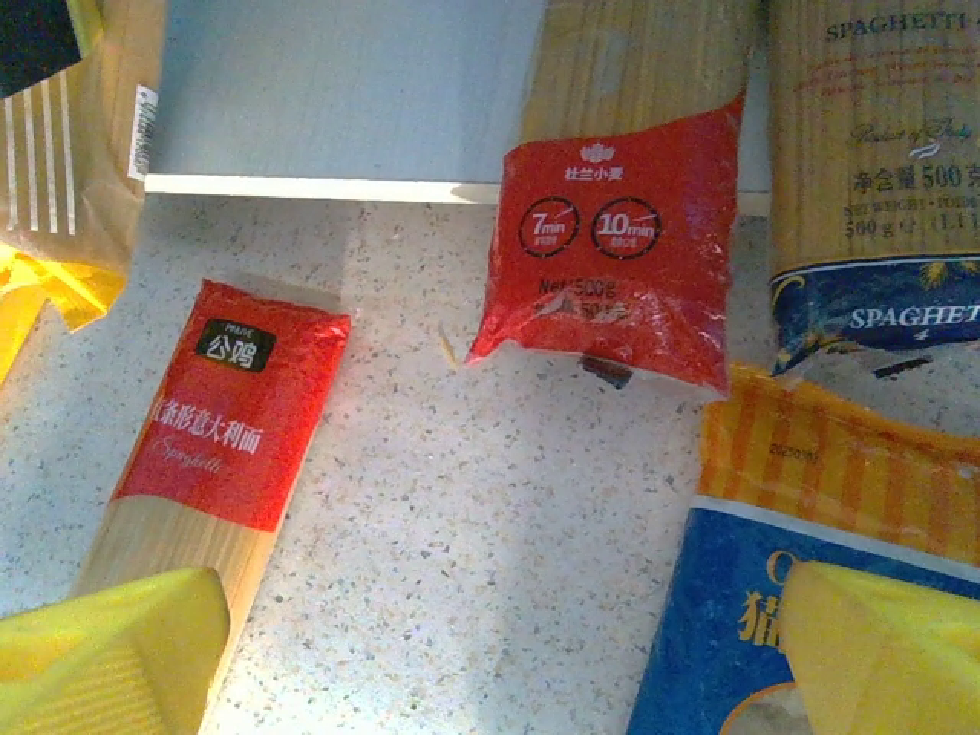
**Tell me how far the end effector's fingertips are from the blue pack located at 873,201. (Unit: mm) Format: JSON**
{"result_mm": 164}

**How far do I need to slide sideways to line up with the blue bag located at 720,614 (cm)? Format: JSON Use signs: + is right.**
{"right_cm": 7.6}

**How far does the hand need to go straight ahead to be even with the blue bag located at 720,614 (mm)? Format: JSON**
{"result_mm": 78}

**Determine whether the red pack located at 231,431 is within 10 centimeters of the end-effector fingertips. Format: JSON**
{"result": false}

